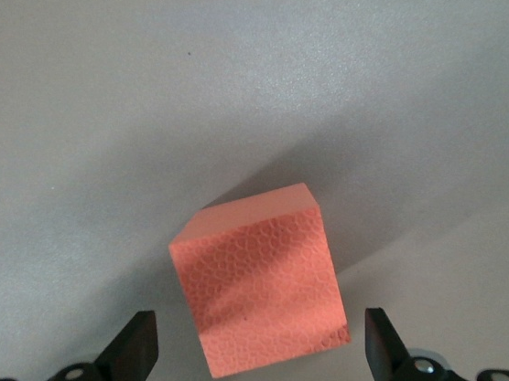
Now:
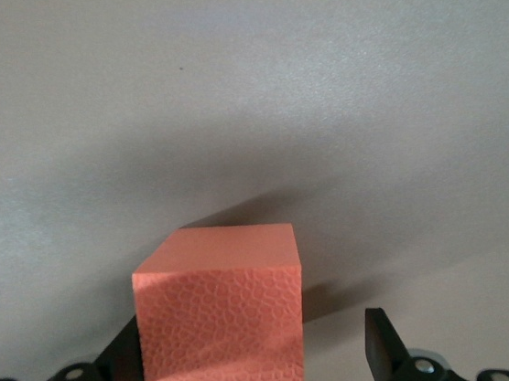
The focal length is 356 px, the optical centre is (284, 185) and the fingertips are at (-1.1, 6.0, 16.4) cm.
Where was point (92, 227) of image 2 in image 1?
[117, 225]
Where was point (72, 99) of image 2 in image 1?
[94, 100]
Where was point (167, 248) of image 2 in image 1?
[194, 224]
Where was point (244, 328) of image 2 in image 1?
[279, 275]
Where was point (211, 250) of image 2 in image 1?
[237, 217]
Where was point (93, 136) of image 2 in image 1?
[118, 133]
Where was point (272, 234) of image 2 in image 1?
[287, 192]
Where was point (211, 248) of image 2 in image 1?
[236, 216]
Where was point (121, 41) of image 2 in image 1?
[130, 38]
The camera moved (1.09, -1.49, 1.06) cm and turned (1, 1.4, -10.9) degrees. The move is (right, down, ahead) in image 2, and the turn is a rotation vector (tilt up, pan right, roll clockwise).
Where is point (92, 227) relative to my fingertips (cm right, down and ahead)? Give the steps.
Same point in image 1: (117, 225)
Lens distortion: small
Without the rotation = (117, 225) rotated by (-1, -1.4, 10.9) degrees = (101, 198)
Disparity in y = 198 - 227 = -29 px
Pixels from centre = 198 - 185 = 13 px
Depth = (focal length * move down - pixels from centre * move ahead) / disparity = (356 * (-1.49) - 13 * 1.06) / (-29) = (-530.44 - 13.78) / (-29) = -544.22 / (-29) = 18.8 cm
Right of the camera = (x - centre x) * depth / focal length = (92 - 284) * 18.8 / 356 = -10.1 cm
Down from the camera = (y - centre y) * depth / focal length = (227 - 185) * 18.8 / 356 = 2.2 cm
From the fingertips = (right, down, depth) - fingertips = (-10.1, 2.2, 18.8) - (-1.1, 6.0, 16.4) = (-9.0, -3.8, 2.4) cm
Between the fingers? no
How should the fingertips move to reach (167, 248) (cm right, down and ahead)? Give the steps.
Same point in image 1: (194, 224)
Lens distortion: small
Without the rotation = (194, 224) rotated by (-1, -1.4, 10.9) degrees = (178, 212)
Disparity in y = 212 - 248 = -36 px
Pixels from centre = 212 - 185 = 27 px
Depth = (focal length * move down - pixels from centre * move ahead) / disparity = (356 * (-1.49) - 27 * 1.06) / (-36) = (-530.44 - 28.62) / (-36) = -559.06 / (-36) = 15.5 cm
Right of the camera = (x - centre x) * depth / focal length = (167 - 284) * 15.5 / 356 = -5.1 cm
Down from the camera = (y - centre y) * depth / focal length = (248 - 185) * 15.5 / 356 = 2.7 cm
From the fingertips = (right, down, depth) - fingertips = (-5.1, 2.7, 15.5) - (-1.1, 6.0, 16.4) = (-4.0, -3.3, -0.9) cm
Between the fingers? no
